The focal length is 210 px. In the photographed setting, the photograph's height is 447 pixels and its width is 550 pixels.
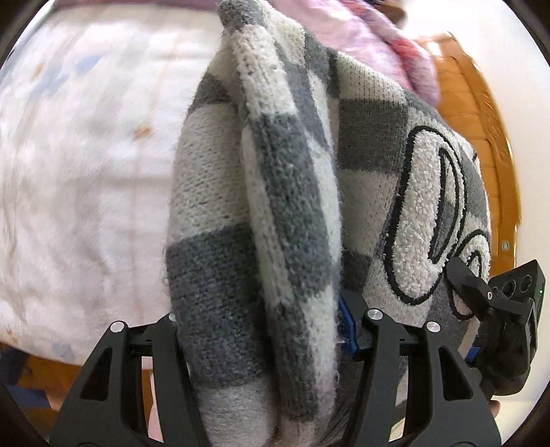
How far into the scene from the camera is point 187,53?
37.2 centimetres

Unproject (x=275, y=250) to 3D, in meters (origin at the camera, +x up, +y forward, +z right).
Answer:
(-0.008, 0.059, 0.000)

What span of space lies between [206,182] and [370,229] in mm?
90

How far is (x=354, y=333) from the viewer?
73mm

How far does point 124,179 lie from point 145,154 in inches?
2.49

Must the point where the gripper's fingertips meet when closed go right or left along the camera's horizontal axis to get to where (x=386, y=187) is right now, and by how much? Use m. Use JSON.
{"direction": "right", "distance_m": 0.063}

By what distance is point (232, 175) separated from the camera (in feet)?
0.214

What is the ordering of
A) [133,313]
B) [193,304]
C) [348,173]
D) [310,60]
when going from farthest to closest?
[133,313] > [348,173] > [310,60] > [193,304]

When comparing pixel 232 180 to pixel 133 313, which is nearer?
pixel 232 180

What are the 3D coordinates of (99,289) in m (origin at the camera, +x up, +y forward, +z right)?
(-0.131, 0.291, -0.343)

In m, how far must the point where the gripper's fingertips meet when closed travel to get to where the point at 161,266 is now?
0.323

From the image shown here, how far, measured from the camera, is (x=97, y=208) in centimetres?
29.4

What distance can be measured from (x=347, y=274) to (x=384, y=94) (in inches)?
4.43

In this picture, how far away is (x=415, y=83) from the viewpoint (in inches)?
23.75

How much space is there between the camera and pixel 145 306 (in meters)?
0.335

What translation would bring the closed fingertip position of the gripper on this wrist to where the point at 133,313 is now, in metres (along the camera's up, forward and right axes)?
(-0.143, 0.187, -0.276)

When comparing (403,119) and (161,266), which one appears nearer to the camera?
(403,119)

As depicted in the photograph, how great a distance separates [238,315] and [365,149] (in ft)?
0.344

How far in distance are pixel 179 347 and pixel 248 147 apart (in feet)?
0.239

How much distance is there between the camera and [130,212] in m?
0.335

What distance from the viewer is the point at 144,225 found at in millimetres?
349

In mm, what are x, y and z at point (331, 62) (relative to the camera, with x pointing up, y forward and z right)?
(97, 99, 34)

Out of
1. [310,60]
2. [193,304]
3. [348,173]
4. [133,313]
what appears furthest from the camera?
[133,313]

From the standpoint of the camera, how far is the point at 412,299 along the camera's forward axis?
10.6 centimetres

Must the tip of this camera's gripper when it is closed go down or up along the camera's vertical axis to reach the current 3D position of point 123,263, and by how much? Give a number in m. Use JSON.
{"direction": "down", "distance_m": 0.043}

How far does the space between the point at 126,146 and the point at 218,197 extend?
0.392m

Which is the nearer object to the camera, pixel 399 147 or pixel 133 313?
pixel 399 147
